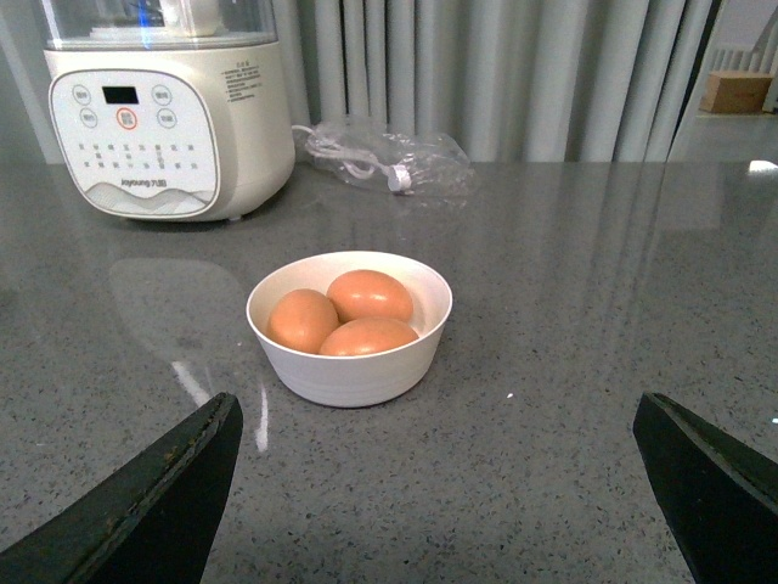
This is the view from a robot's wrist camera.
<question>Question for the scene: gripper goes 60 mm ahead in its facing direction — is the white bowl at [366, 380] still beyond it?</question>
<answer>yes</answer>
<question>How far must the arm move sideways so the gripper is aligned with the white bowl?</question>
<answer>20 mm to the left</answer>
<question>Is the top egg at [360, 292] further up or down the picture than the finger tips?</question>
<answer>up</answer>
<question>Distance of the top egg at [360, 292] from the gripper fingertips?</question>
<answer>about 202 mm</answer>
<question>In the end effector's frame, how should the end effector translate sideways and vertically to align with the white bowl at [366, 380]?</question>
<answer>20 mm to the left, 89 mm down</answer>
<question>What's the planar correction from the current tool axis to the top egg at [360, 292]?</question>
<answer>27 mm to the left, 77 mm down</answer>
